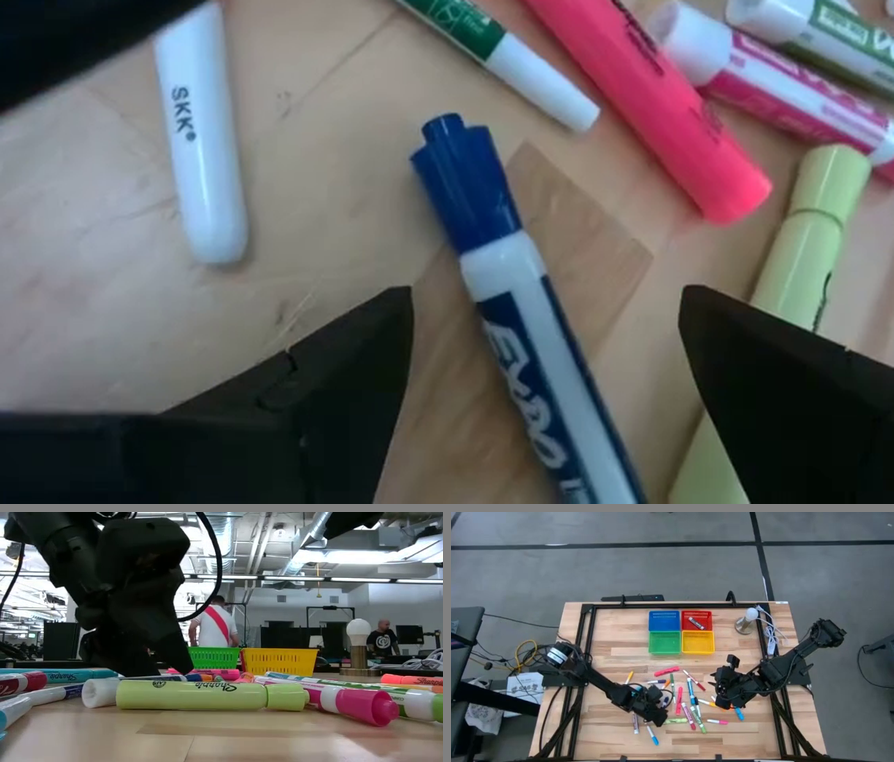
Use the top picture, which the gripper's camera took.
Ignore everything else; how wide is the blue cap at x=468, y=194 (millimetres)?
16

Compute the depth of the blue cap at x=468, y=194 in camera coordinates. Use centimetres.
10.0

